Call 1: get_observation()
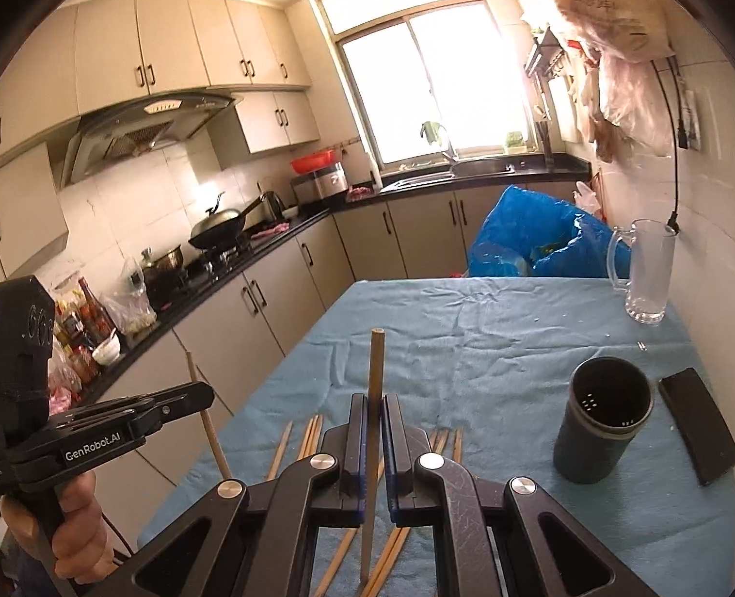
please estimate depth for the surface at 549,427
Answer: It's 25.6 centimeters away.
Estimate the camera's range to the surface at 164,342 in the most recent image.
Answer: It's about 81.8 centimeters away.
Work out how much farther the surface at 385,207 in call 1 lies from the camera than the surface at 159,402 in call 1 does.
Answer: 142.8 centimeters more distance.
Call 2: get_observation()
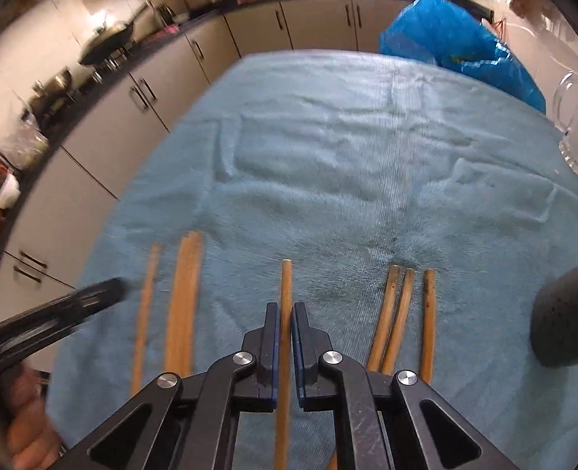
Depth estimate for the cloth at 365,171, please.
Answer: Close to 19.5 centimeters.
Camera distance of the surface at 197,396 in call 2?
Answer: 5.8 centimeters.
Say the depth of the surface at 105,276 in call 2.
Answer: I'd estimate 19.4 centimeters.
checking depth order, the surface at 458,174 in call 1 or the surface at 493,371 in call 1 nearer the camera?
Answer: The surface at 493,371 in call 1 is nearer the lens.
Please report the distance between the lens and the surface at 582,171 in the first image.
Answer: Roughly 102.0 centimeters from the viewpoint.
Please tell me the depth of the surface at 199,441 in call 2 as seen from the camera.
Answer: Roughly 4.0 centimeters.
